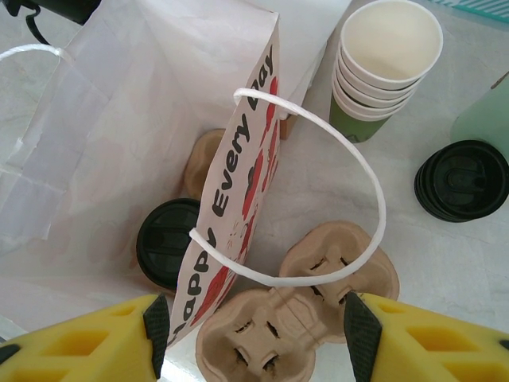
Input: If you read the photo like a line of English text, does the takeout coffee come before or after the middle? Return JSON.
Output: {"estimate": "before"}
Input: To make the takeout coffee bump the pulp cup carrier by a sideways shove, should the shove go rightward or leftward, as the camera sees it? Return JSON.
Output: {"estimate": "rightward"}
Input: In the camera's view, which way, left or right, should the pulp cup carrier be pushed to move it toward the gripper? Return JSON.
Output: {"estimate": "left"}
